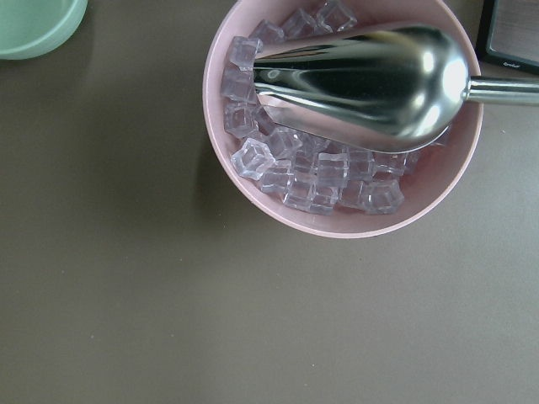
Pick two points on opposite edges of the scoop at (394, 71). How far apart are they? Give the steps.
True size: about 8.8 cm
Endpoints: (387, 25), (407, 151)
Size in the image = sqrt((407 - 387)^2 + (151 - 25)^2) = 128 px
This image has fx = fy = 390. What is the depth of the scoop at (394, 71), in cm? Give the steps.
Distance from the camera = focal length * true size / size in the image = 390 * 8.8 / 128 = 26.8 cm
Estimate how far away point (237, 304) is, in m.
0.360
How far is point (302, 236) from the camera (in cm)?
36.6
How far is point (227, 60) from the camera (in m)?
0.294
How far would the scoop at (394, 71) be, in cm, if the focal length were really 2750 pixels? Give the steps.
Distance from the camera = focal length * true size / size in the image = 2750 * 8.8 / 128 = 189.1 cm
